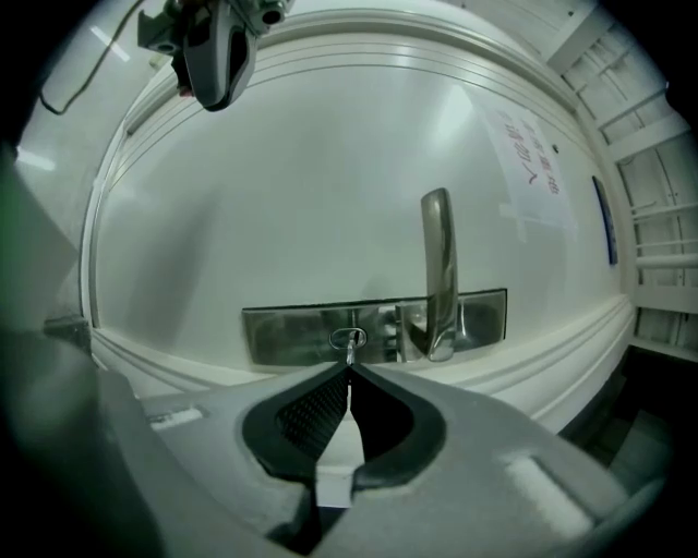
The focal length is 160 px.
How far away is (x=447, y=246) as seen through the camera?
10.4cm

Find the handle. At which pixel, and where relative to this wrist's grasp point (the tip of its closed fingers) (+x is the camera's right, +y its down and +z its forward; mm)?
[440,271], offset (70, -57, 1)

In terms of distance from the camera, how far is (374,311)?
166 millimetres

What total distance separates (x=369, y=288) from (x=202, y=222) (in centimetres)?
25.2

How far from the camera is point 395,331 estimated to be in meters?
0.162

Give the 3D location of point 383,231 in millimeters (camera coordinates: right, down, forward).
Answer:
(36, -50, 174)

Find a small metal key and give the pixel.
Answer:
(349,349)

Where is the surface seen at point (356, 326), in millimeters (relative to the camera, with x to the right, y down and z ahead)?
(6, 51, 165)

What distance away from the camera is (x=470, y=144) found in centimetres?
16.7

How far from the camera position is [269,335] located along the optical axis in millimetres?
171

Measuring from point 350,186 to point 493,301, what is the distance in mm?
220

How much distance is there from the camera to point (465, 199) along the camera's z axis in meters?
0.169

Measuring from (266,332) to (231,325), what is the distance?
5.7 centimetres

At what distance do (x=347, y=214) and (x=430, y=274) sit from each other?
0.111 metres

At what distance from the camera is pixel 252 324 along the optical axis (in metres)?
0.172

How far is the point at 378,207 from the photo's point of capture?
17.5cm
